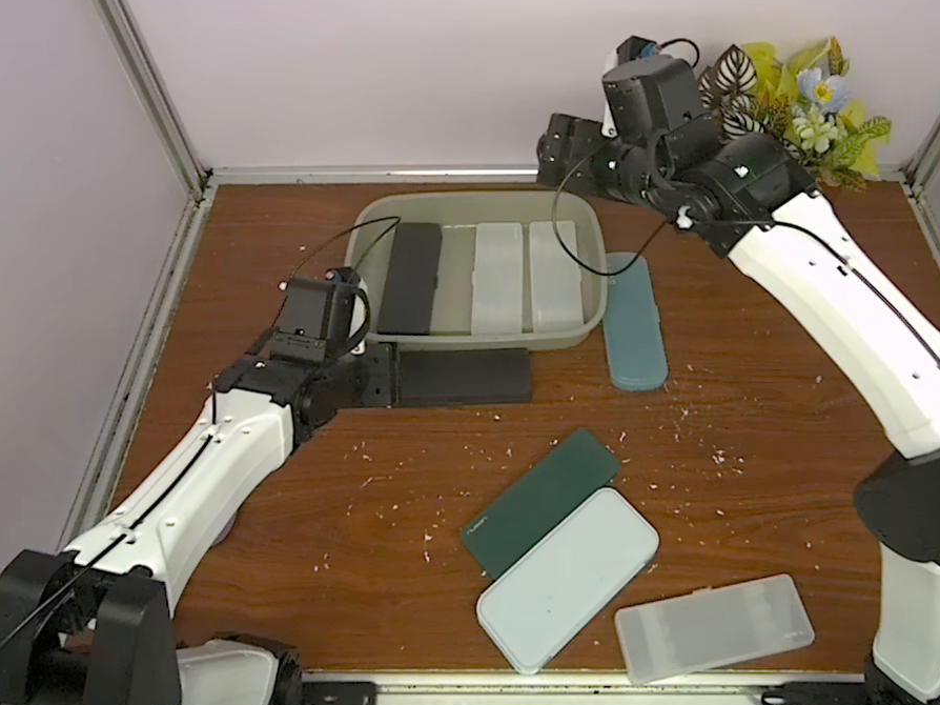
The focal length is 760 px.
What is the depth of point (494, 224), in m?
1.13
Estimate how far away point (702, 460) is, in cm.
93.2
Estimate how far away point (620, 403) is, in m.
0.98
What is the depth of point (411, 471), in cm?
92.6
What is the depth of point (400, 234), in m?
1.14
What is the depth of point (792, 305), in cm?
52.6
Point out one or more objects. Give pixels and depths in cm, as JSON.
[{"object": "dark grey flat pencil case", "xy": [495, 374], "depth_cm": 99.0}, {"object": "teal blue pencil case", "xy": [633, 321], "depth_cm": 104.4}, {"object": "dark green pencil case", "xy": [564, 482], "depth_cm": 89.8}]
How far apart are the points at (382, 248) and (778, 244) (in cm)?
72.8
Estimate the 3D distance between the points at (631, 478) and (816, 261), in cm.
49.2
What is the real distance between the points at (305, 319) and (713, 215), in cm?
36.7
